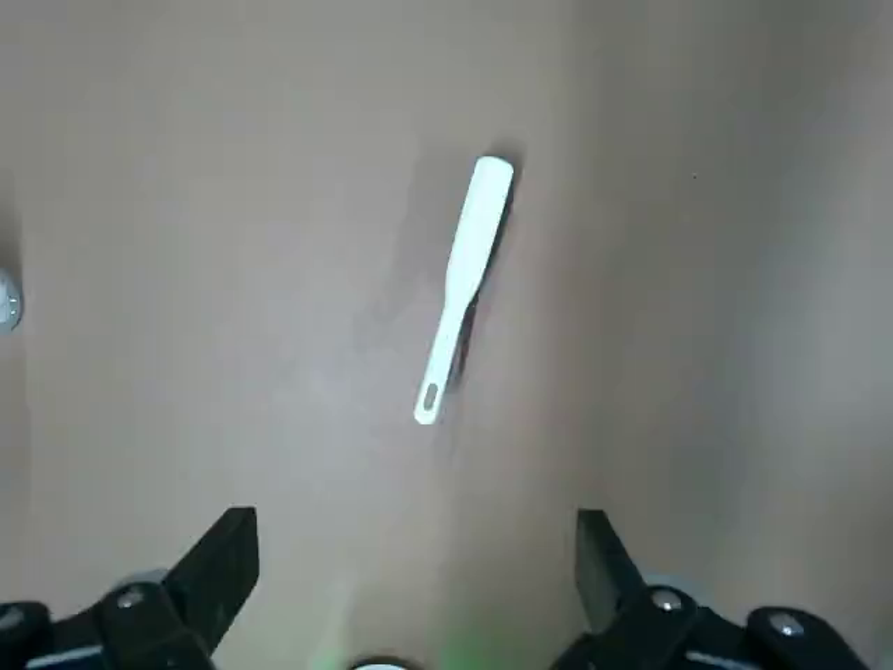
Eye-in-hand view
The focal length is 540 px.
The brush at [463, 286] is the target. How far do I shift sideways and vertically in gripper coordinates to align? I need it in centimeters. 1.7 cm right / 5.6 cm up
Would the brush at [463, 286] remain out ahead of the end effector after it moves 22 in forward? No
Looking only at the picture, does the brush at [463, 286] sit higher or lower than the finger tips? Higher
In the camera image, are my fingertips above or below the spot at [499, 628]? Above
